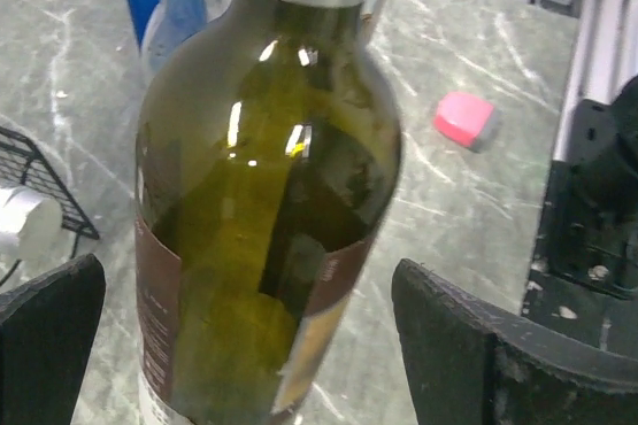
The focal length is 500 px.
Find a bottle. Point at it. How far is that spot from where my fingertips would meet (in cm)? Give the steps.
Where the fingertips would meet: at (246, 268), depth ≈ 14.9 cm
Bottle: at (269, 144), depth ≈ 10.9 cm
Forward = object depth - fingertip depth = 10.9 - 14.9 = -4.0 cm
Right of the fingertips ≈ 0.7 cm
Down from the fingertips ≈ -3.2 cm
Distance = √(forward² + right² + down²) = √((-4.0)² + 0.7² + (-3.2)²) = 5.2 cm
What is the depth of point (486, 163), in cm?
45.8
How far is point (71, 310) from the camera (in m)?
0.12
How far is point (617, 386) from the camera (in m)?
0.06
